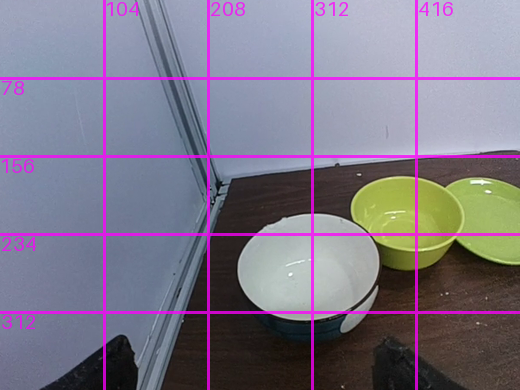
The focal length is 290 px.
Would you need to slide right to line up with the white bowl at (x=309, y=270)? yes
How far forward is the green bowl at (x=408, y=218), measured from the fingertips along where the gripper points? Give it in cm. 19.7 cm
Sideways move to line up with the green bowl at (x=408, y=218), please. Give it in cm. 17.1 cm right
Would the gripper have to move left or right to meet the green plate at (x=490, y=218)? right
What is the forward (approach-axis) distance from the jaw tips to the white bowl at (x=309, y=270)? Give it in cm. 14.6 cm
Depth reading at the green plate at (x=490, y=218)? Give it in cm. 26.6 cm
